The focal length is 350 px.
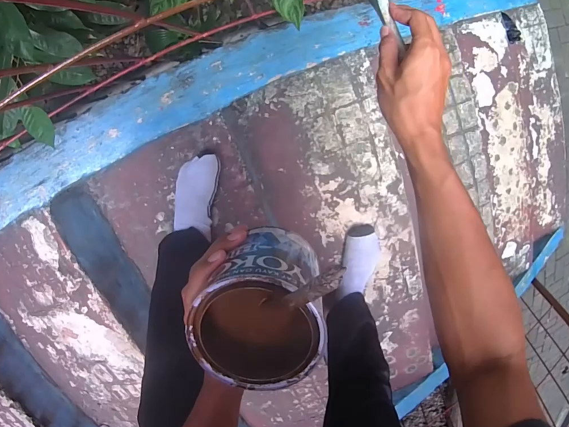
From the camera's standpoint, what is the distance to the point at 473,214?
0.30 m

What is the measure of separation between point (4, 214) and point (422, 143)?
2.530ft

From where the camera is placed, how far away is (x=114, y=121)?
2.078 feet

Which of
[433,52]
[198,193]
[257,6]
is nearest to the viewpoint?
[433,52]

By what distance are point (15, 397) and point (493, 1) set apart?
2.15 metres

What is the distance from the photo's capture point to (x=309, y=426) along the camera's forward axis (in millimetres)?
1150

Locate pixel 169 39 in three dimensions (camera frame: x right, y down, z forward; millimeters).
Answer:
(-249, -389, 677)

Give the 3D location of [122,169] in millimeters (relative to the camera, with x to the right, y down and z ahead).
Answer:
(-382, -105, 759)

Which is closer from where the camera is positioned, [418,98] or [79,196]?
[418,98]

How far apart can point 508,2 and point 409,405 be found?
1843 mm

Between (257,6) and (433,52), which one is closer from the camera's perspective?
(433,52)

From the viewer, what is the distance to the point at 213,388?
344mm

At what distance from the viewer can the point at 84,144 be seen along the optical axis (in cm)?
61.9

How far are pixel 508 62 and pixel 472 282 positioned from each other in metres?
1.45

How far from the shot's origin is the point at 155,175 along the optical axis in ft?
2.55

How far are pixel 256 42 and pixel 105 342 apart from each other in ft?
2.62

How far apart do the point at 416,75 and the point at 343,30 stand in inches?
23.62

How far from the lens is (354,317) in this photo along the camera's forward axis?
2.762ft

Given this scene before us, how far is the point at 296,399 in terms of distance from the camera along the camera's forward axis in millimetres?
1097

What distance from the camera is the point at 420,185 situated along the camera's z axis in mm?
324

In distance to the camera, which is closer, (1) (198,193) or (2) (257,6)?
(1) (198,193)

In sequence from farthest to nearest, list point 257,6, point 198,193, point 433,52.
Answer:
1. point 257,6
2. point 198,193
3. point 433,52

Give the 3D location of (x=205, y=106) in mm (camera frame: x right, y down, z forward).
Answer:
(-163, -226, 700)
